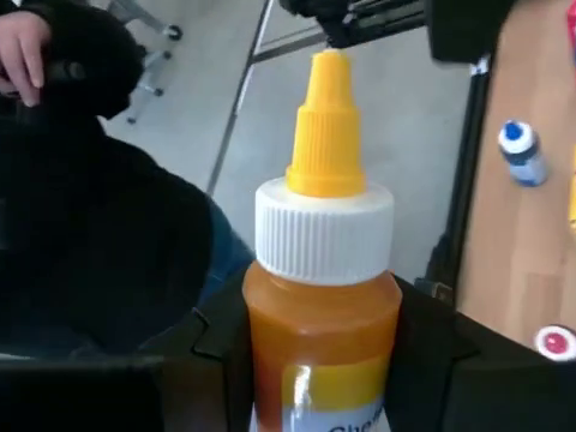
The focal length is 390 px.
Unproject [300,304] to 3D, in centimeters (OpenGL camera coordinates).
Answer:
(0.2, -1.6, -7.1)

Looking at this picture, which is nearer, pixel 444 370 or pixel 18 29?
pixel 444 370

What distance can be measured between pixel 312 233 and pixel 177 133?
2876 millimetres

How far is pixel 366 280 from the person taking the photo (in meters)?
0.072

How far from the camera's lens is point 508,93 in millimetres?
497

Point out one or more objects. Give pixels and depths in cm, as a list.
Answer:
- yellow-capped bottle (323, 276): 7.0 cm

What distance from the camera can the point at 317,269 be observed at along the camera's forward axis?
70mm

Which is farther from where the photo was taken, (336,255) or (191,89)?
(191,89)

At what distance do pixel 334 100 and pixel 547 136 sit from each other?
1.587 feet

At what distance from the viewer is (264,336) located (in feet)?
0.241

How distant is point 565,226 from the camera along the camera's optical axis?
1.351ft

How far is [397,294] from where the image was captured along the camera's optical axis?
0.266ft

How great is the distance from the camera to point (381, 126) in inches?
62.44

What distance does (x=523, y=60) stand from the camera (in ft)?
1.635

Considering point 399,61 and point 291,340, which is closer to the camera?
point 291,340

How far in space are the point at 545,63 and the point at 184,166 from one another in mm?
2322

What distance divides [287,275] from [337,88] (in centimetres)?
3.5

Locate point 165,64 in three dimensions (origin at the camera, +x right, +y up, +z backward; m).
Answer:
(-1.052, 1.297, -3.285)
